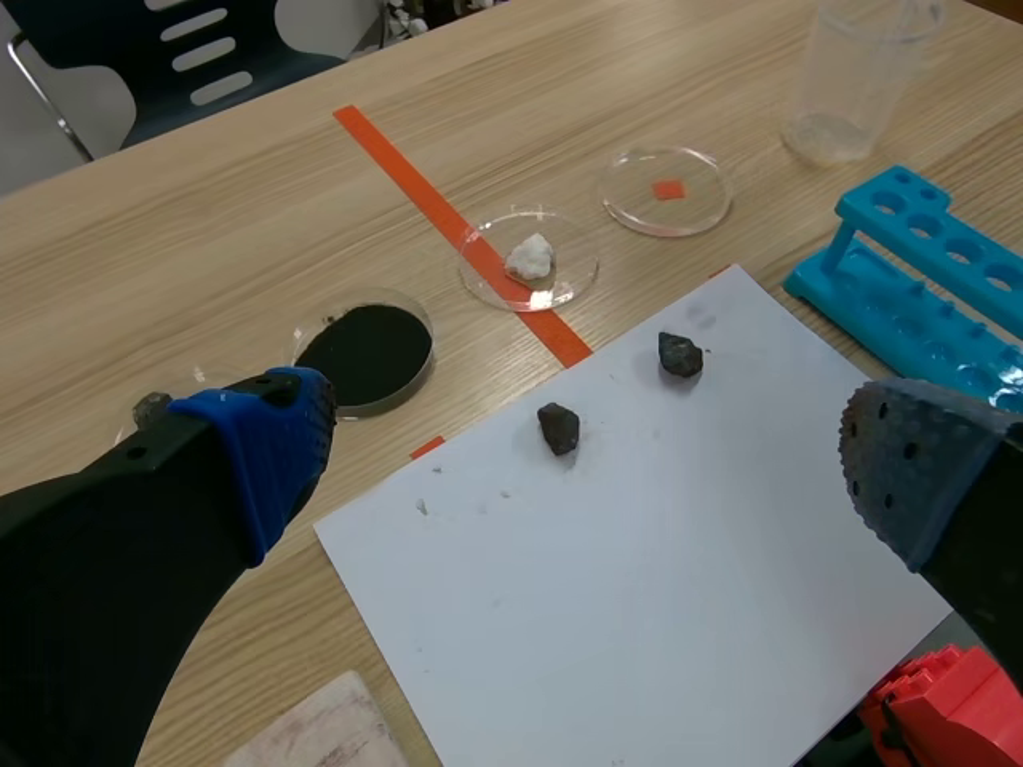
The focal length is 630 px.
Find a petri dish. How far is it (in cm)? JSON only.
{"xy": [668, 190], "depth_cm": 44.7}
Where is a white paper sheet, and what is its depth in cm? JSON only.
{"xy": [673, 595], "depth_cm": 29.4}
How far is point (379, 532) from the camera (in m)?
0.316
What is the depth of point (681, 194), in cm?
44.5
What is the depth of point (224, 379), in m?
0.372
